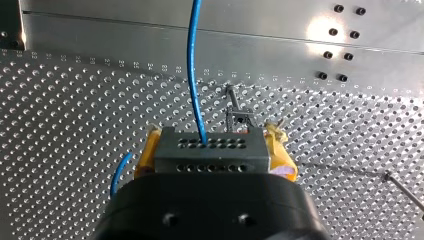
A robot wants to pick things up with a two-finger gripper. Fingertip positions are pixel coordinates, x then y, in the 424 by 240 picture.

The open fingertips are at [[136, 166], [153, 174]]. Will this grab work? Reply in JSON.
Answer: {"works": false, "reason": "misses"}

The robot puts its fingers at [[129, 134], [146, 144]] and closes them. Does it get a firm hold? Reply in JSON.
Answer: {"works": false, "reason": "misses"}

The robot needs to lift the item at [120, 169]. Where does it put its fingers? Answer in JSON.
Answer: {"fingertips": [[115, 163], [129, 170]]}

